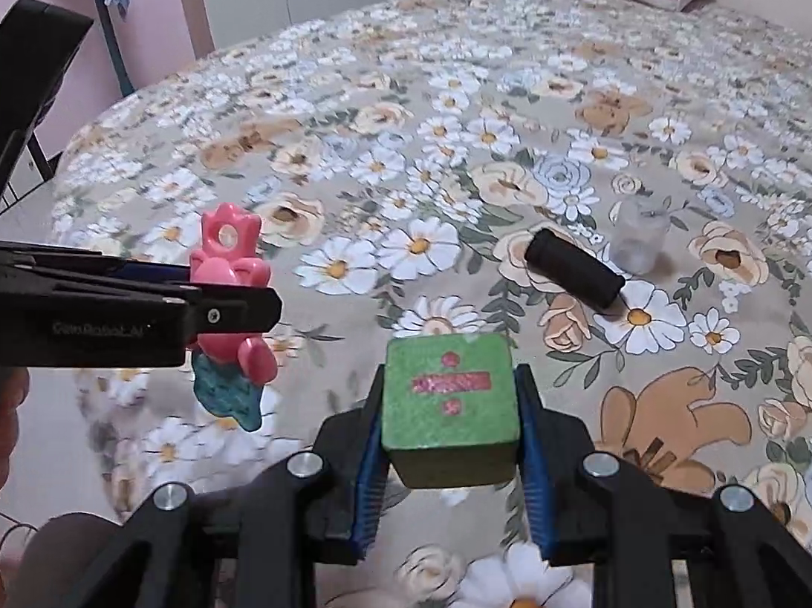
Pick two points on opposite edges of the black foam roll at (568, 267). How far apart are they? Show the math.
Physical size ≈ 8.8 cm
Endpoints: (529, 242), (618, 299)
Apparent size = sqrt((618 - 529)^2 + (299 - 242)^2) = 106 px
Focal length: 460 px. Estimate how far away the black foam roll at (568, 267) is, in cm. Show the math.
Depth = focal length * physical size / apparent size = 460 * 8.8 / 106 = 38.2 cm
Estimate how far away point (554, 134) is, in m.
0.566
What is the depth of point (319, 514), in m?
0.067
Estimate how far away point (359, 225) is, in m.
0.441
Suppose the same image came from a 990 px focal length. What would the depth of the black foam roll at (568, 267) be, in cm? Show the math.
Depth = focal length * physical size / apparent size = 990 * 8.8 / 106 = 82.2 cm
